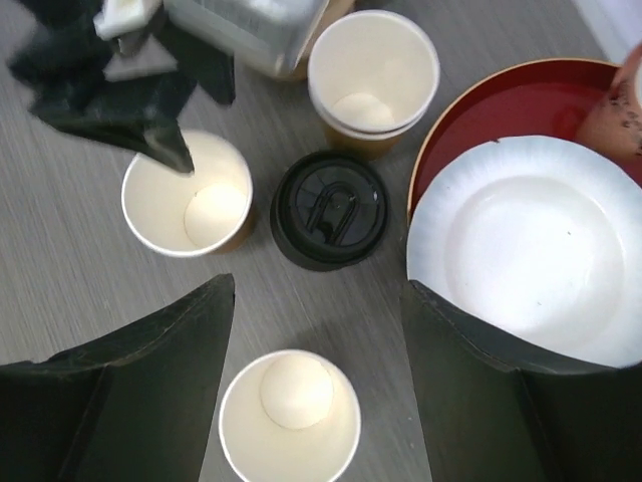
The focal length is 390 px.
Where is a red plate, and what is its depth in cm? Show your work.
Location: (547, 95)
Endpoints: (414, 166), (614, 64)
Size in pixels = sqrt((614 - 414)**2 + (166 - 64)**2) = 225 px
Real size ~ 20.5 cm
Depth = focal length * real size / size in pixels = 390 * 20.5 / 225 = 35.5 cm
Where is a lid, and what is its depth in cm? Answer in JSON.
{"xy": [328, 216], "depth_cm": 28.6}
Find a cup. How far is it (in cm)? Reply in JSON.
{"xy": [195, 215], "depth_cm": 34.9}
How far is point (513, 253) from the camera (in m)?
0.335
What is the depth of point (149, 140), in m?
0.201
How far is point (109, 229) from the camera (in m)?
0.352
